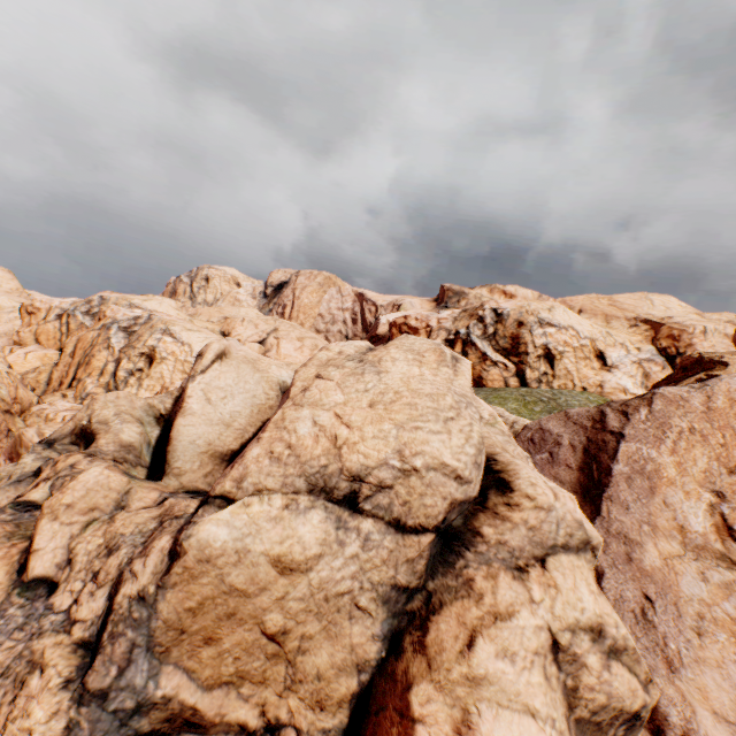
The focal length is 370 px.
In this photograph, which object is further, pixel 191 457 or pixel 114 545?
pixel 191 457

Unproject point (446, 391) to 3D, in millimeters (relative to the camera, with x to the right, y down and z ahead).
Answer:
(886, 265, 4141)

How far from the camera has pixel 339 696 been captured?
10.9ft

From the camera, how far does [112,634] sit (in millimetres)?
3463

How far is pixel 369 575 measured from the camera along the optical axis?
3.43 metres

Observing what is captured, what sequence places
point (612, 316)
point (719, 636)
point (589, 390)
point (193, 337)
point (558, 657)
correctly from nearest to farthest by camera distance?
1. point (558, 657)
2. point (719, 636)
3. point (193, 337)
4. point (589, 390)
5. point (612, 316)

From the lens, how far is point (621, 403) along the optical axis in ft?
19.3

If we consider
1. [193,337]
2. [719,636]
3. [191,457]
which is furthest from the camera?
[193,337]

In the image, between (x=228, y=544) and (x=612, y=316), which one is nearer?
(x=228, y=544)

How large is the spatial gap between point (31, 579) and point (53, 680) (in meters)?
1.36

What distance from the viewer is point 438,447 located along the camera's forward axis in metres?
3.65

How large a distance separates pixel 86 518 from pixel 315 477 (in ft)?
10.4

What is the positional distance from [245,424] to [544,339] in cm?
5664

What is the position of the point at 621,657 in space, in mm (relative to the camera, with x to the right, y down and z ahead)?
(2000, 2281, 2902)

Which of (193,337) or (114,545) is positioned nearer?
(114,545)

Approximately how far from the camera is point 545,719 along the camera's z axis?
261 centimetres

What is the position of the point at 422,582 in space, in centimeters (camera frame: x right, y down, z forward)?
(51, 202, 347)

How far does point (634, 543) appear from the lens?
16.0 ft

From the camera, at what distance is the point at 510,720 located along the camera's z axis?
2570mm

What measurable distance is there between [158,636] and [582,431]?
20.3ft

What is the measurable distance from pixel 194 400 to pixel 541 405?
161 feet

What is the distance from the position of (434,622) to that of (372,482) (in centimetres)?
128

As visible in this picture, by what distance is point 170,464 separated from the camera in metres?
5.82
